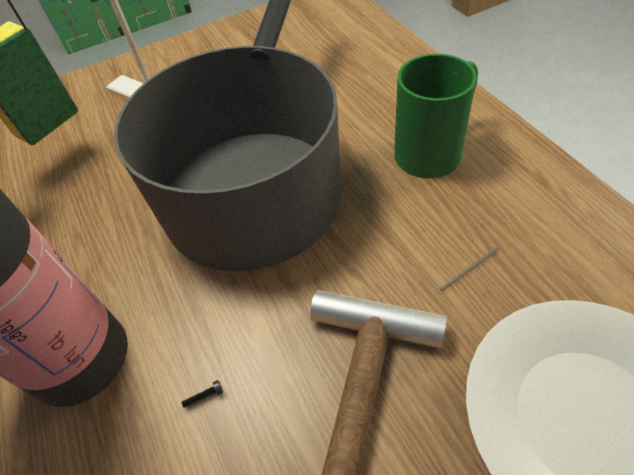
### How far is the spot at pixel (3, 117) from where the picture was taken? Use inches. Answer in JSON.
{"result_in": 19.9}

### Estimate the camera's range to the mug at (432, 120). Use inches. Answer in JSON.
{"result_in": 18.0}

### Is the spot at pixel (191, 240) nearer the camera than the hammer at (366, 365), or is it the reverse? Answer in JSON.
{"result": "hammer at (366, 365)"}

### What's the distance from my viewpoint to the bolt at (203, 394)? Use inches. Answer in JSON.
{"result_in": 15.5}

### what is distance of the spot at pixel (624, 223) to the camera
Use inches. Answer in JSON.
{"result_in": 18.2}

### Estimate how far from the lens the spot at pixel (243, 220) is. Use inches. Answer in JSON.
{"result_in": 16.1}

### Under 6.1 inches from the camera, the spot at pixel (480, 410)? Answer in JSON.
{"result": false}

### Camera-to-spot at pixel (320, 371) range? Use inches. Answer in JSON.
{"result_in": 15.9}

